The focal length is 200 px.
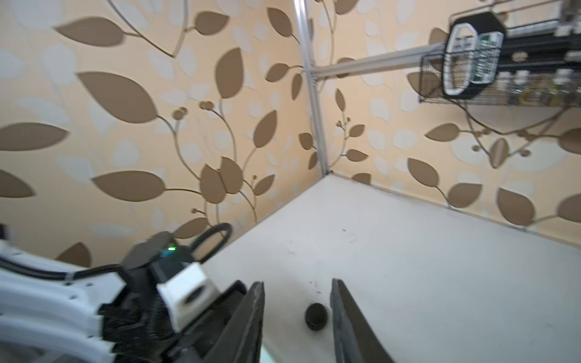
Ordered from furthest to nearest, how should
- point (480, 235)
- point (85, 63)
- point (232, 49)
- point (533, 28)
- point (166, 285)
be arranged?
1. point (232, 49)
2. point (480, 235)
3. point (85, 63)
4. point (533, 28)
5. point (166, 285)

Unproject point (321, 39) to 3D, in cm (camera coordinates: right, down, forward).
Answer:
(8.7, -47.1, 75.0)

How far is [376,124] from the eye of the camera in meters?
0.720

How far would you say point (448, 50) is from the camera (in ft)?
1.239

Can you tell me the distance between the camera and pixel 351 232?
622 millimetres

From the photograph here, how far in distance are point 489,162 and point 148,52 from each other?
90.8cm

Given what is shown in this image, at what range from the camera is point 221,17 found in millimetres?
601

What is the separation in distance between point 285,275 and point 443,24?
69.8 centimetres

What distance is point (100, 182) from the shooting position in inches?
19.81

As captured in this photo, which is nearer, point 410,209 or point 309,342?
point 309,342

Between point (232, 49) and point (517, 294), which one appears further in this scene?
point (232, 49)

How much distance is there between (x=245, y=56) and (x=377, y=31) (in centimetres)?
41.1

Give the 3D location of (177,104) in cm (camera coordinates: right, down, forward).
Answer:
(-33.9, -18.9, 57.3)

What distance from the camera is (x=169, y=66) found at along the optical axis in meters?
0.544

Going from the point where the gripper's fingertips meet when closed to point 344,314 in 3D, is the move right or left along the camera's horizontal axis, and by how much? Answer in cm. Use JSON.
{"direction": "right", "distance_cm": 1.7}

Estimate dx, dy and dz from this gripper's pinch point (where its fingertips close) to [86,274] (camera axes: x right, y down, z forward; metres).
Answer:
(-0.299, 0.081, 0.194)

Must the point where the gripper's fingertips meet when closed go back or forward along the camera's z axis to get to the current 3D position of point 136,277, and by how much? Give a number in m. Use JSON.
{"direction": "forward", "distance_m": 0.149}

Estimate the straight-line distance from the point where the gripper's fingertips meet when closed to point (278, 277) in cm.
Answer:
49.1

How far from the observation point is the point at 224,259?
0.635 meters

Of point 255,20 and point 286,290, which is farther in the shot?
point 255,20

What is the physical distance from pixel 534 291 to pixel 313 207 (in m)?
0.551

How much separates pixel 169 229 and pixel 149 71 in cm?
41.8

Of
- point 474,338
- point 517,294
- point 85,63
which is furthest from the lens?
point 85,63

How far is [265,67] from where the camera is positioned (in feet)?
2.365

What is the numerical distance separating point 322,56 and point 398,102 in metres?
0.337

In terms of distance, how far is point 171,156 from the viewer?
1.934 feet

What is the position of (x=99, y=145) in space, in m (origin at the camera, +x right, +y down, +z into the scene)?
(-0.476, -0.069, 0.488)
